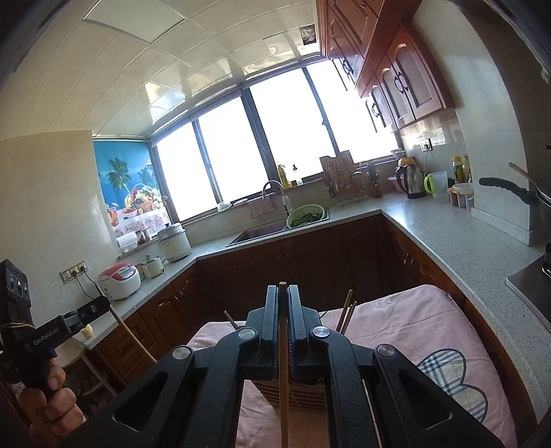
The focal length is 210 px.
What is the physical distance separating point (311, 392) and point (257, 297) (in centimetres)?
126.2

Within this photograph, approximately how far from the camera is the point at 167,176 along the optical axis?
2.090m

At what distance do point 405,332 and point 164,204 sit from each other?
7.921ft

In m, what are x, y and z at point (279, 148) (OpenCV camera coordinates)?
(-0.002, -0.777, 1.783)

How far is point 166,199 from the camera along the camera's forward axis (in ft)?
6.969

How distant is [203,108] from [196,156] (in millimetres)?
519

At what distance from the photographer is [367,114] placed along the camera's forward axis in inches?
56.94

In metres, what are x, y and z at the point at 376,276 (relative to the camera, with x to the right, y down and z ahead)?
(0.610, 0.255, 1.223)

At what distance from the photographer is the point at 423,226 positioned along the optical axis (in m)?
0.688

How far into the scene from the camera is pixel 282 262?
1.345m

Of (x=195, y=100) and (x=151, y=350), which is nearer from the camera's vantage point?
(x=151, y=350)

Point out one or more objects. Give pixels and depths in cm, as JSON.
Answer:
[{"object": "L-shaped grey counter", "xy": [448, 234], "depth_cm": 54.9}]

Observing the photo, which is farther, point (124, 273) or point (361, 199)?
point (361, 199)

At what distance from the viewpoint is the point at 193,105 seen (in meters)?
1.774

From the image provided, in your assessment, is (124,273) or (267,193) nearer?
(124,273)

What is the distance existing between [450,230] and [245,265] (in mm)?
1207

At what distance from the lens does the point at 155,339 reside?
0.955 meters

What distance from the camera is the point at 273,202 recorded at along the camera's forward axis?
1764mm
